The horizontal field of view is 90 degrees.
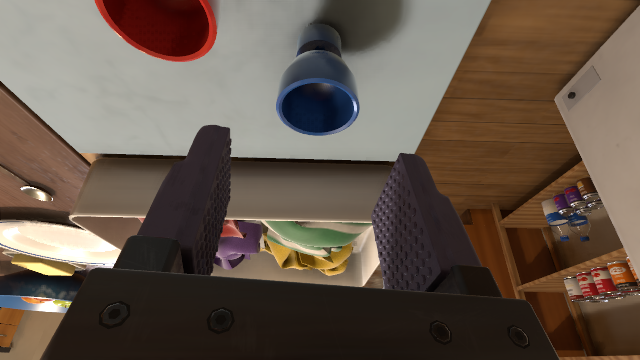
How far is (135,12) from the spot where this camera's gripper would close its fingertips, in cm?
10.9

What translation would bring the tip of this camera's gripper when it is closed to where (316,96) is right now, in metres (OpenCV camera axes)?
(0.002, -0.052, 0.072)

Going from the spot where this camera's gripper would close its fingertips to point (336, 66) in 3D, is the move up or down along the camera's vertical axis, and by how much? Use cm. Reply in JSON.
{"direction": "up", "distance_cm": 5.7}

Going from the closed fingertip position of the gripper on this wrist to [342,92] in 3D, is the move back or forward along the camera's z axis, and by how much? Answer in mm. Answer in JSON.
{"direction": "forward", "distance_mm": 64}

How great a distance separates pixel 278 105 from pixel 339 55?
0.175 ft

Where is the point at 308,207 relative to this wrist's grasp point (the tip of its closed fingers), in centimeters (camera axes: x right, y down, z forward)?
(-0.7, 2.9, 19.0)

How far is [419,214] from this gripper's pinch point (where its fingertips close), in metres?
0.048

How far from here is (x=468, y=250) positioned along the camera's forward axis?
0.092 meters

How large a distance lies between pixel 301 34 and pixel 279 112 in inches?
2.18

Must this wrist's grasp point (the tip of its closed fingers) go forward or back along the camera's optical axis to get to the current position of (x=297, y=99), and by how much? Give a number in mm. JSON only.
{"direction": "forward", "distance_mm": 66}

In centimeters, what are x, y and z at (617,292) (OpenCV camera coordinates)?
(126.1, 47.7, 136.0)

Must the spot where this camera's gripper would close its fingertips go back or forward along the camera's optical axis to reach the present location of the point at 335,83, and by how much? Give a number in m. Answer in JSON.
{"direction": "forward", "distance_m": 0.028}

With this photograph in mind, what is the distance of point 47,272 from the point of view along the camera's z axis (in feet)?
2.246

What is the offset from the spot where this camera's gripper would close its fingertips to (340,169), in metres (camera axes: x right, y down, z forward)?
(0.026, -0.010, 0.213)

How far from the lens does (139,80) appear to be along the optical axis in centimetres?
23.6

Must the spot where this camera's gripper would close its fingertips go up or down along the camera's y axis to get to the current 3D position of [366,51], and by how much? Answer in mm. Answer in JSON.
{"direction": "up", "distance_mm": 84}

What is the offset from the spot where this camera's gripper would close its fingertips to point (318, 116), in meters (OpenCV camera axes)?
(0.003, -0.038, 0.069)

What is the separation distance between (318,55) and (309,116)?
41mm

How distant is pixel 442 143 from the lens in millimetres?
1566

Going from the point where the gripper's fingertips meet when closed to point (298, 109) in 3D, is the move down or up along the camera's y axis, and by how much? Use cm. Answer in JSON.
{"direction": "up", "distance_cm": 4.2}
